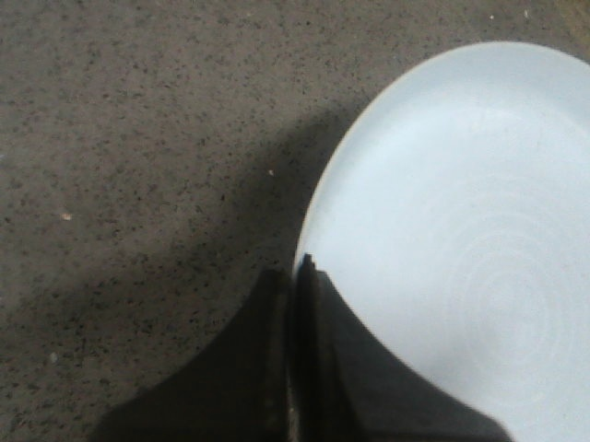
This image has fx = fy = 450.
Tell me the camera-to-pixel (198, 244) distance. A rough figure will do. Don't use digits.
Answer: twenty-two centimetres
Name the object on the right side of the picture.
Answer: A white plate
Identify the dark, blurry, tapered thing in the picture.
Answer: It appears to be the robot's or hand-held tool's own gripper.
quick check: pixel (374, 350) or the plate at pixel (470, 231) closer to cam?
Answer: pixel (374, 350)
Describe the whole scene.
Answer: A round white plate with faint concentric rings lies on a dark, speckled brownish-grey surface, partly cut off by the edge of the picture. Dark, blurry gripper fingers reach up from the bottom and meet at the plate's rim. Much of the surface to the left is bare.
